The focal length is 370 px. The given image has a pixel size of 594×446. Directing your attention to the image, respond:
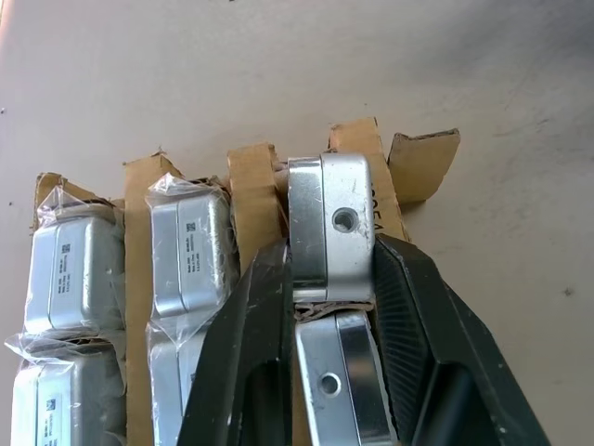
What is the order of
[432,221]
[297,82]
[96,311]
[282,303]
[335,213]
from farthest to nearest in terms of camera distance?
[297,82], [432,221], [96,311], [335,213], [282,303]

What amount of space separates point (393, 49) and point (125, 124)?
0.150 m

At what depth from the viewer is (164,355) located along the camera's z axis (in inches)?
4.32

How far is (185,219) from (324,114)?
0.317ft

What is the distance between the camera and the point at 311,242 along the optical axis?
0.319 ft

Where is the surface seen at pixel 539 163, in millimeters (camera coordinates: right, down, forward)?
(111, -28, 167)

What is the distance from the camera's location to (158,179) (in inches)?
5.60

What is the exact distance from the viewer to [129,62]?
206 mm

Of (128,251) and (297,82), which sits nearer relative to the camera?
(128,251)

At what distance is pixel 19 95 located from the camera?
20.6cm

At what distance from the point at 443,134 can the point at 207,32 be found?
0.513ft

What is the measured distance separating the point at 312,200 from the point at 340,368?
1.89 inches

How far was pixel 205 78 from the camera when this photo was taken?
20.0 cm

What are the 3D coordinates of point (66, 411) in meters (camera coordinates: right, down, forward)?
(-0.069, 0.056, 0.108)

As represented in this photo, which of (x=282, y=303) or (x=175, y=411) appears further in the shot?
(x=175, y=411)

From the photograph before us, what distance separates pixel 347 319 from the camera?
0.338 feet

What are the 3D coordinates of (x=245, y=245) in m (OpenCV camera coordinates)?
(-0.019, 0.008, 0.131)

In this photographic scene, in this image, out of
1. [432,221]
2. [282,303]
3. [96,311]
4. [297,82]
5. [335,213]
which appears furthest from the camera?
[297,82]

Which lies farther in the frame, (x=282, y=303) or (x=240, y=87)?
(x=240, y=87)

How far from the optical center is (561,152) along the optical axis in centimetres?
16.7

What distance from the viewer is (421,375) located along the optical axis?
0.203ft

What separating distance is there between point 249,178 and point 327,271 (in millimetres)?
60

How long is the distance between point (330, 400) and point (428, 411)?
0.045 m
